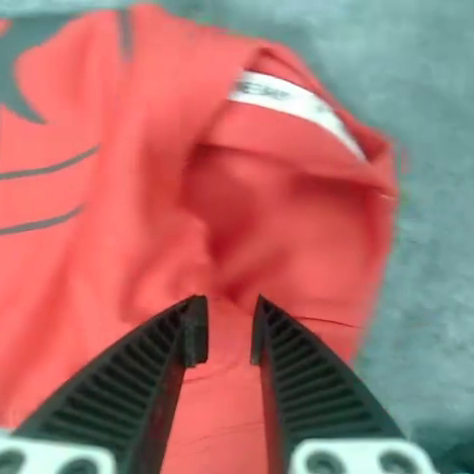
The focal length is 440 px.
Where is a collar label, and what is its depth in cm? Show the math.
Location: (291, 99)
Edge pixels: (238, 80), (347, 131)
Span in pixels = sqrt((347 - 238)^2 + (131 - 80)^2) = 120 px
Actual span: about 4.2 cm
Depth = focal length * actual span / span in pixels = 440 * 4.2 / 120 = 15.4 cm
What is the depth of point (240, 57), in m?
0.145
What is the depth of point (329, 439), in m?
0.079
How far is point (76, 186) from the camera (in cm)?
16.6
